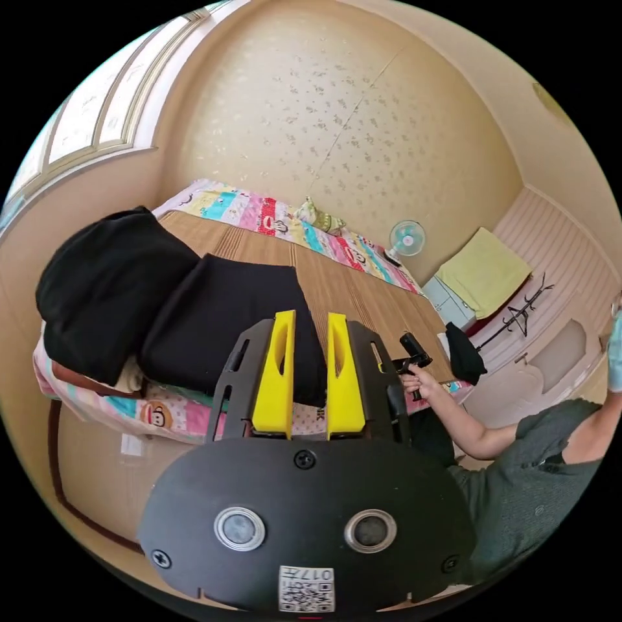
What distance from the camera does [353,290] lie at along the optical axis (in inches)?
42.65

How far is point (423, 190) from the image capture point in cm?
153.5

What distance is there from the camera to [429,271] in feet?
7.900

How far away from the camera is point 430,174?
1378 millimetres

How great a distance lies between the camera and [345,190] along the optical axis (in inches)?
60.37

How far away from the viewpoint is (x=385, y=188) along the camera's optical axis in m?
1.536

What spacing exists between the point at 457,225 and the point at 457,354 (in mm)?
1949

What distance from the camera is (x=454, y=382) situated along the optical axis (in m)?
0.948

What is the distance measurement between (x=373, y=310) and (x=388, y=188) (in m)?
1.452

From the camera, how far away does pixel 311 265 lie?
103.5cm

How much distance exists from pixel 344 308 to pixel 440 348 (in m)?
0.839

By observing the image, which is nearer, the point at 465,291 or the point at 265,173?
the point at 265,173

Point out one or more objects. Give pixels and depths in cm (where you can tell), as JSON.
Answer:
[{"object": "woven mat", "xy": [362, 291], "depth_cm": 112.8}, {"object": "black pants", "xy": [223, 323]}, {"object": "fan", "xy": [407, 238], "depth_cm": 169.0}]

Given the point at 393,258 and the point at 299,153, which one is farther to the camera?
the point at 393,258

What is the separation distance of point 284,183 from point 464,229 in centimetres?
244.6

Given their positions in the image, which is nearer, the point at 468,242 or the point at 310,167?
the point at 310,167

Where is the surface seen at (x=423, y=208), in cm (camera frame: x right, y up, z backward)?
(128.6, 128.9, -169.7)

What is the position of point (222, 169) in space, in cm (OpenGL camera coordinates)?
(-81.1, 132.5, -118.8)
